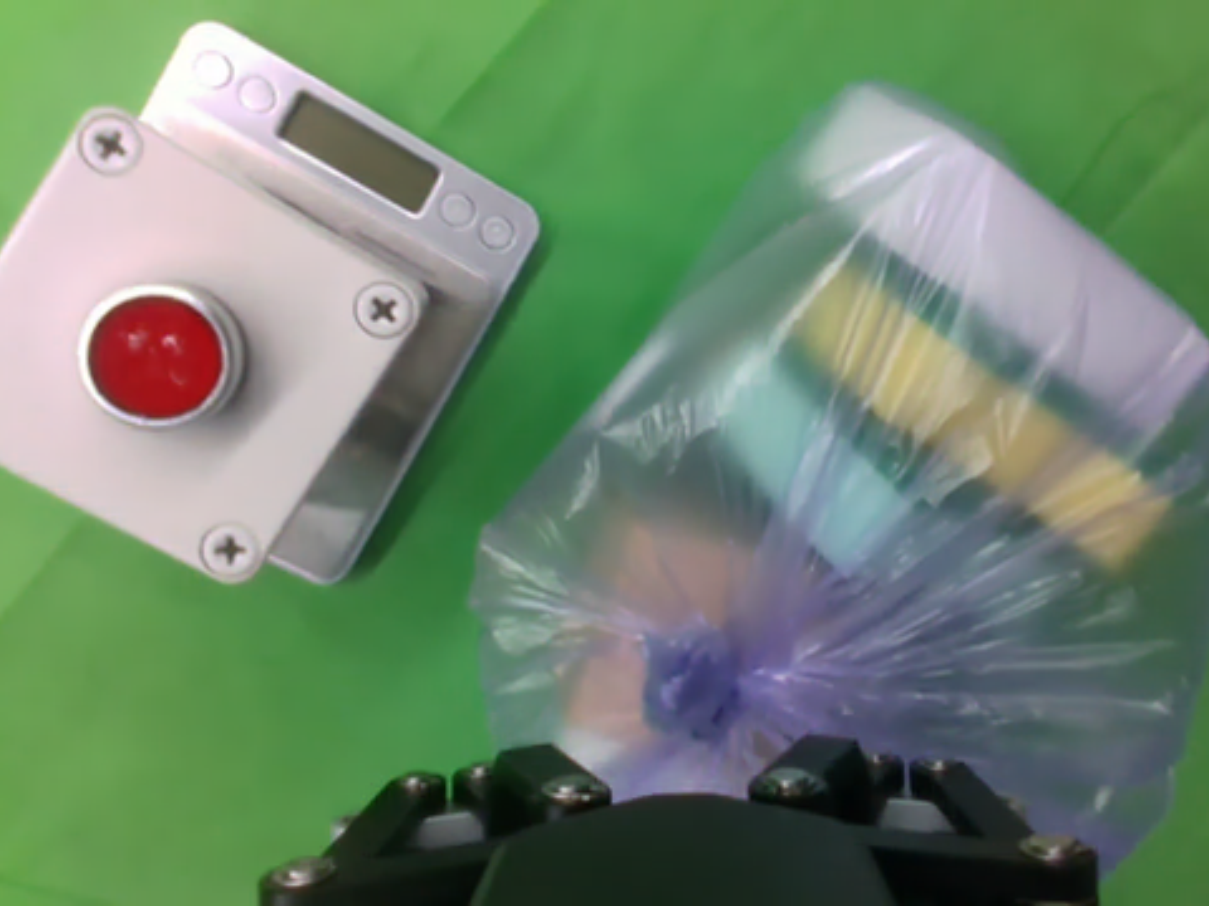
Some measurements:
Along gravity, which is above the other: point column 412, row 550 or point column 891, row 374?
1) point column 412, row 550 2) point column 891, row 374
2
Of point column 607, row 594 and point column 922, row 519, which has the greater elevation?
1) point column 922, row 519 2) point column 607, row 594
1
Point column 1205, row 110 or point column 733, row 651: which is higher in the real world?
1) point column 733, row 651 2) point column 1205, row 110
1
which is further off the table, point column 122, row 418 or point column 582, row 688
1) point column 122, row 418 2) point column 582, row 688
1
